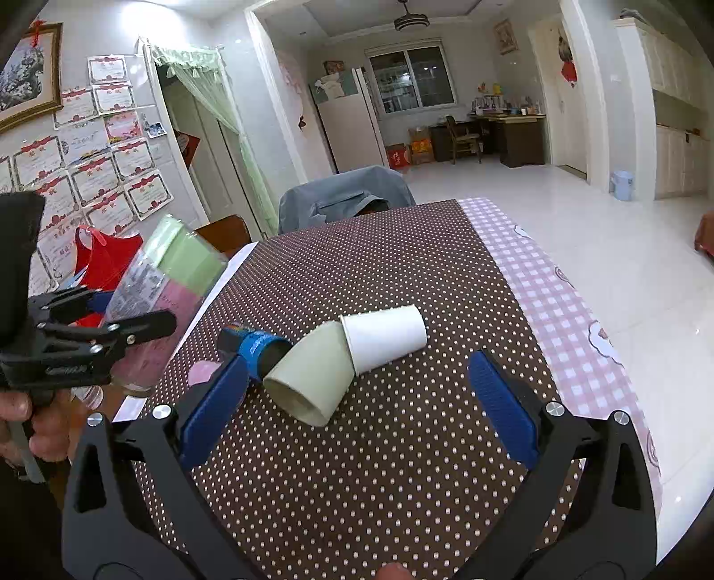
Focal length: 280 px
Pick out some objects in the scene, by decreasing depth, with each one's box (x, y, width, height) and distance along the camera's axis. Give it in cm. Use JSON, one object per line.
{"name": "wooden chair", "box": [445, 116, 37, 49], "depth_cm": 388.8}
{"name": "white refrigerator", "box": [311, 69, 78, 104], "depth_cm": 326.2}
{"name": "framed picture", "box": [323, 60, 22, 15], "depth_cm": 316.5}
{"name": "green curtain", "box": [151, 45, 127, 190], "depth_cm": 138.7}
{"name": "wooden chair", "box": [196, 215, 55, 44], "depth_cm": 101.2}
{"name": "white paper cup", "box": [340, 305, 87, 70], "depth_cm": 28.7}
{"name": "white paper cup", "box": [262, 321, 93, 106], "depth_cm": 24.1}

